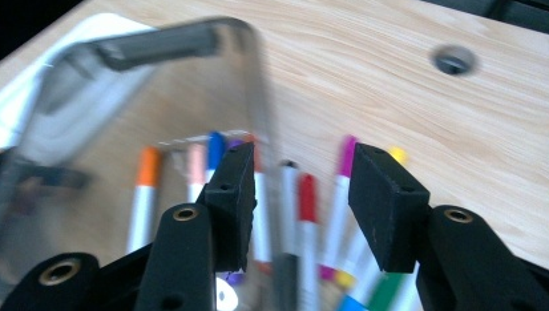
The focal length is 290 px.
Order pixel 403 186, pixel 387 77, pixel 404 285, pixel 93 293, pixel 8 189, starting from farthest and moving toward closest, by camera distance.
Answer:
pixel 387 77 > pixel 8 189 > pixel 404 285 > pixel 403 186 > pixel 93 293

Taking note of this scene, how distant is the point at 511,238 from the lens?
0.239 metres

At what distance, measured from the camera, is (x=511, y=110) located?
29.3 centimetres

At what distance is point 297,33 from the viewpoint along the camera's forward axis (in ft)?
1.257

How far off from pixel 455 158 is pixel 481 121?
0.180 ft

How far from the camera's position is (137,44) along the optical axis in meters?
0.227

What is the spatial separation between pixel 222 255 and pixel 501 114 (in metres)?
0.333

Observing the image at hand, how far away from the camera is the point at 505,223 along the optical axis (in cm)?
24.5

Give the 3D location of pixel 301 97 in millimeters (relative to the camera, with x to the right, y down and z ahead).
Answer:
(31, -67, 333)

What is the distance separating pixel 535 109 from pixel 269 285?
314 millimetres

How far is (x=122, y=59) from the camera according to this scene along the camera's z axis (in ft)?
0.769

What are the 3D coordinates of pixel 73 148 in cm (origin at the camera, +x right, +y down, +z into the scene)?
(-23.5, -0.9, 33.6)

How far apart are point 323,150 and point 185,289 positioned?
0.844ft

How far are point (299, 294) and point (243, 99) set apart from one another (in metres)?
0.218

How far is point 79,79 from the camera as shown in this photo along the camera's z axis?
0.755ft

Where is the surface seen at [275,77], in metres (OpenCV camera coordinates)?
(0.002, -0.095, 0.352)

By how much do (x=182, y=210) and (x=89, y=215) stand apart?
28.4 cm

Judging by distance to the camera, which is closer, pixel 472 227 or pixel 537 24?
pixel 472 227

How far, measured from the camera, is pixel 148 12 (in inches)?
17.53

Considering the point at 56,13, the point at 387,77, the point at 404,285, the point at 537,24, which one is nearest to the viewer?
the point at 404,285

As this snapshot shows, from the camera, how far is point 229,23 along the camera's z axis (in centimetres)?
21.8

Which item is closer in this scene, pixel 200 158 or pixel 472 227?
pixel 472 227

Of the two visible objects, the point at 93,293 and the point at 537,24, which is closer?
the point at 93,293
